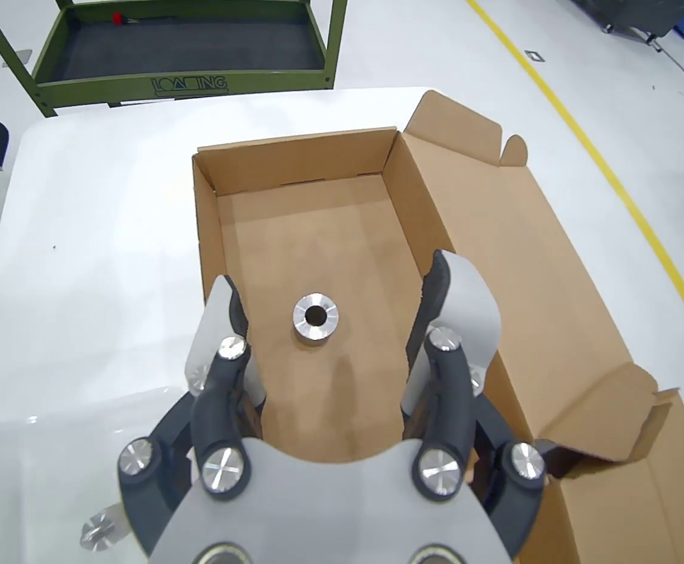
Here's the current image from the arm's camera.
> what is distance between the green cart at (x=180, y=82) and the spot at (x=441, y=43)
1671 mm.
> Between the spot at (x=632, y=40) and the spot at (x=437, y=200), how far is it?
3959 mm.
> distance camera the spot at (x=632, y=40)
2277 mm.
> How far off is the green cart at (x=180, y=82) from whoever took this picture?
605 mm.
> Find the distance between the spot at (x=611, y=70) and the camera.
1888 mm.
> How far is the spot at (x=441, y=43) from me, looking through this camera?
1589 mm.
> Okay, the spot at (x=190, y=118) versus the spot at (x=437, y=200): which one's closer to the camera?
The spot at (x=437, y=200).
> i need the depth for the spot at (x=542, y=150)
1352 mm.
